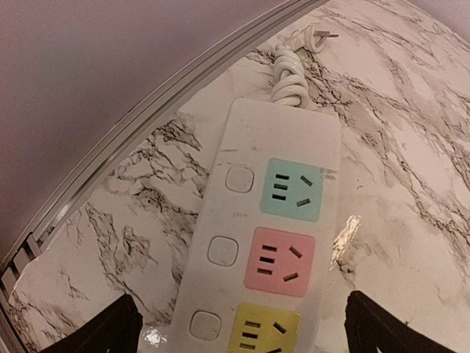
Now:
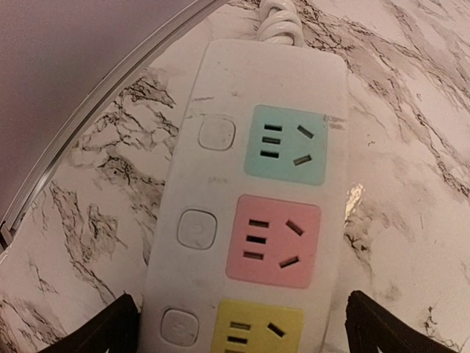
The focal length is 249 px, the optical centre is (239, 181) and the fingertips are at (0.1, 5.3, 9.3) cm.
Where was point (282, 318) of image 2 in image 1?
[284, 319]
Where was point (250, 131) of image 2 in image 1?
[265, 178]
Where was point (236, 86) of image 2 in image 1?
[255, 141]
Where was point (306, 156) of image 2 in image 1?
[306, 199]
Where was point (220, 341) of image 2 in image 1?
[237, 336]
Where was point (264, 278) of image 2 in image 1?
[272, 288]
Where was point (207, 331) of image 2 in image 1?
[227, 328]
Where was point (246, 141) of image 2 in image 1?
[262, 186]
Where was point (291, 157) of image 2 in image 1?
[295, 199]
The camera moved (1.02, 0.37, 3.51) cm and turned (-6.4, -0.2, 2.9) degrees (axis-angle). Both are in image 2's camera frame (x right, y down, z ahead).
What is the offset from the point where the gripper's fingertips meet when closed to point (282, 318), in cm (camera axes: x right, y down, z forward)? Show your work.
In image 1: (284, 319)
Lens distortion: too large to triangulate
Depth ≈ 8.5 cm
Right of the camera ≈ 1.6 cm
Down from the camera ≈ 5.3 cm
Offset = (right, down, depth) - fingertips = (1.6, 5.3, 8.5) - (0.1, 5.3, 9.3) = (1.5, 0.0, -0.8) cm
Between the fingers? yes
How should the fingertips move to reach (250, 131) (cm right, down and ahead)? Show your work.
In image 1: (265, 178)
Lens distortion: small
Without the rotation = (265, 178) rotated by (6.4, 0.2, -2.9) degrees = (265, 149)
Shift in y = 149 - 131 = 18 px
Pixels from centre = 149 - 181 = -32 px
Depth = (focal length × move down - pixels from centre × move ahead) / shift = (249 × 0.37 - (-32) × 3.51) / 18 = (92.13 - (-112.32)) / 18 = 204.45 / 18 = 11.4 cm
Right of the camera = (x - centre x) × depth / focal length = (250 - 239) × 11.4 / 249 = 0.5 cm
Down from the camera = (y - centre y) × depth / focal length = (131 - 181) × 11.4 / 249 = -2.3 cm
Offset = (right, down, depth) - fingertips = (0.5, -2.3, 11.4) - (0.1, 5.3, 9.3) = (0.4, -7.6, 2.1) cm
Between the fingers? no
